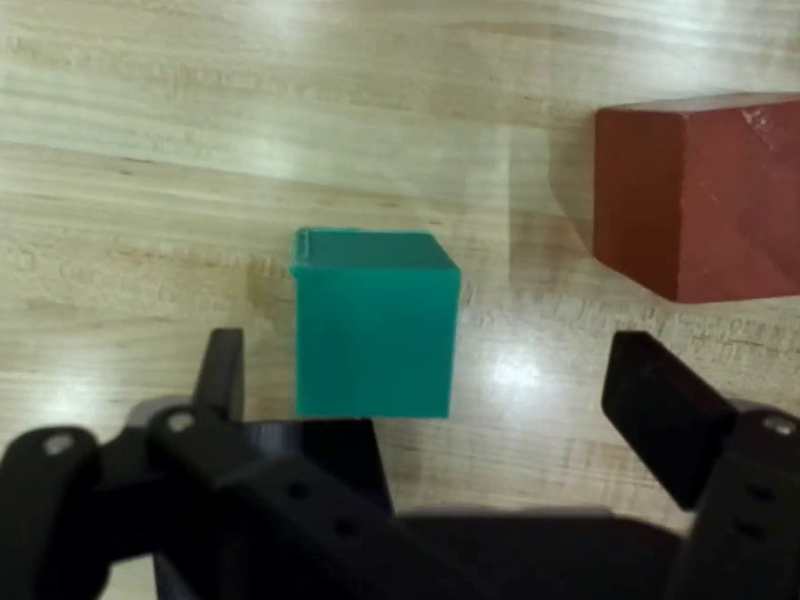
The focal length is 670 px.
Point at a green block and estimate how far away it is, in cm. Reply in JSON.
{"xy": [378, 277], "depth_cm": 17.7}
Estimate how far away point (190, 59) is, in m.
0.21
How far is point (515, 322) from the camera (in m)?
0.23
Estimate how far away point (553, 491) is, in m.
0.25
